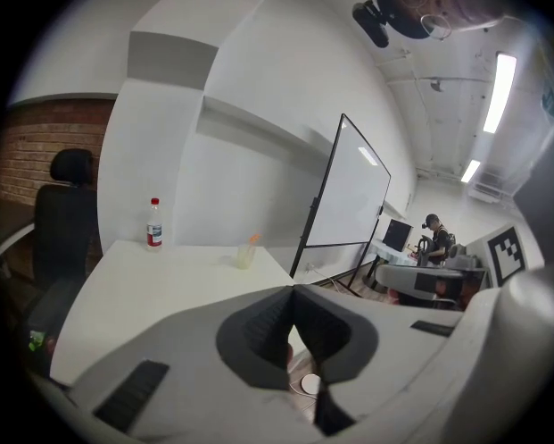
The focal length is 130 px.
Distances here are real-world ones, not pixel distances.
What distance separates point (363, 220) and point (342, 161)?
0.666m

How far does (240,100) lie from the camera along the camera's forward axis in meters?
0.492

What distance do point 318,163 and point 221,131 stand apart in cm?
75.7

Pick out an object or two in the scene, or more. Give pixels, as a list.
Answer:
- star stick (254,238)

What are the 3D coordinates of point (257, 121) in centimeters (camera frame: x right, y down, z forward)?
(-11.0, -54.5, 62.2)

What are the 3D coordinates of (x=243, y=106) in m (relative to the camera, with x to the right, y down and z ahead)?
(-0.165, -0.544, 0.511)

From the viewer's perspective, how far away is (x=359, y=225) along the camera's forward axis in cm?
110.7

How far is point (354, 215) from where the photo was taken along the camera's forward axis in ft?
3.277

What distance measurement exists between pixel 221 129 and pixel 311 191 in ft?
2.628

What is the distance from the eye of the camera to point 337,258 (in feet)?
5.189

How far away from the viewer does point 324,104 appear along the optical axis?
70.9 cm

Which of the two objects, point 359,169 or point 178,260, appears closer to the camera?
point 178,260

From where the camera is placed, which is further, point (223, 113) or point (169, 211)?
point (223, 113)

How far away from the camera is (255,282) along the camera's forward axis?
19.36 inches

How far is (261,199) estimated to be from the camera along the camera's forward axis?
2.911 ft

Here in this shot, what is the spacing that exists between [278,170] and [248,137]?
0.950ft

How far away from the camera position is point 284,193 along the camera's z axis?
96.0 cm
